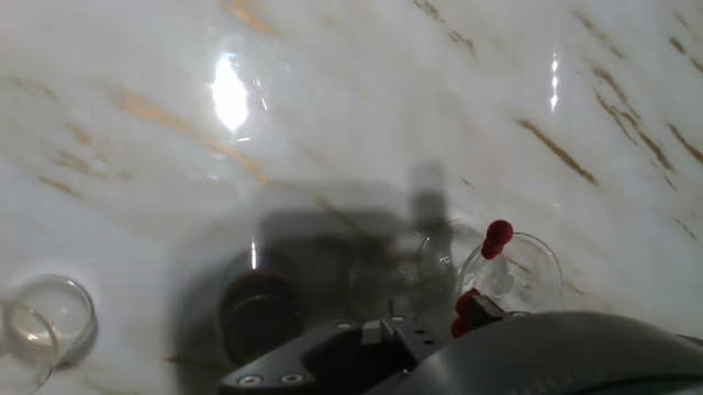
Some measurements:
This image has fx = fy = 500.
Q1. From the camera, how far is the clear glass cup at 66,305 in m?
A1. 0.343

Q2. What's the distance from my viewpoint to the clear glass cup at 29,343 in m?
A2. 0.339

